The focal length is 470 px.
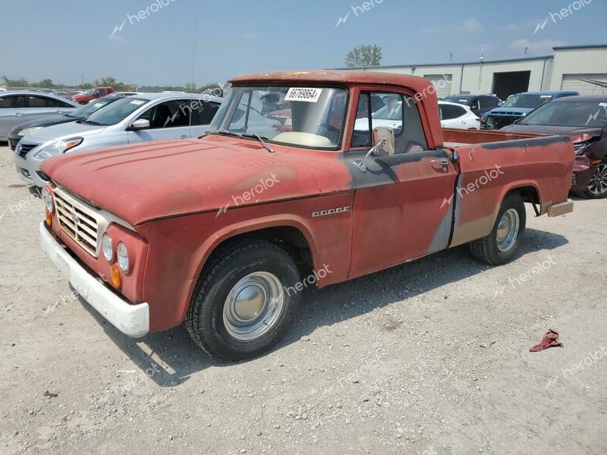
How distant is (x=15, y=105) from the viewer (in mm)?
12991

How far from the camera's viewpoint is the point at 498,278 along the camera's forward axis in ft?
16.2

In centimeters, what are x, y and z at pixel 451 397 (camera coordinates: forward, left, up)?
(303, -96, -110)

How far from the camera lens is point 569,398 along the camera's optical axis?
305 centimetres

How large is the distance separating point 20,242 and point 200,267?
146 inches

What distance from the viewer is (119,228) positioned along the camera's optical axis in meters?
2.80

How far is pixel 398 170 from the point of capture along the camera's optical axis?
3772mm

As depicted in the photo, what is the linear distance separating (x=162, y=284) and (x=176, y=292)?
11cm

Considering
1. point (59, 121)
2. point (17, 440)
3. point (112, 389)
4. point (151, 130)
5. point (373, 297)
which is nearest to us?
point (17, 440)

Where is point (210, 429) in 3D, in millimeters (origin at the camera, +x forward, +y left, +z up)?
(2678, 532, -1160)

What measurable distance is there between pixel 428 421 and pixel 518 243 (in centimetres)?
326

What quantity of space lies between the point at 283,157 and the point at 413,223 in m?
1.30

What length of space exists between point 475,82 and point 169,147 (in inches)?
1430

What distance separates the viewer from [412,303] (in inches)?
168

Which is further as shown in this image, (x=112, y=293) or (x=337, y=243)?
(x=337, y=243)

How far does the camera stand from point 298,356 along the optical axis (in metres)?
3.41

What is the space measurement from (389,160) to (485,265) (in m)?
2.28

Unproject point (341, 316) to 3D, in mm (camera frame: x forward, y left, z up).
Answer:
(3997, -321, -761)

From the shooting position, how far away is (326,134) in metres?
3.58

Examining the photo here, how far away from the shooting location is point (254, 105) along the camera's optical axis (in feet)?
13.3

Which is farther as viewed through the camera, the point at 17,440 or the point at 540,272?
the point at 540,272

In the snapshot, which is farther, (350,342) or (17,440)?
(350,342)

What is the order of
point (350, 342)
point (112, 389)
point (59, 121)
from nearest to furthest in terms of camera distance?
point (112, 389)
point (350, 342)
point (59, 121)
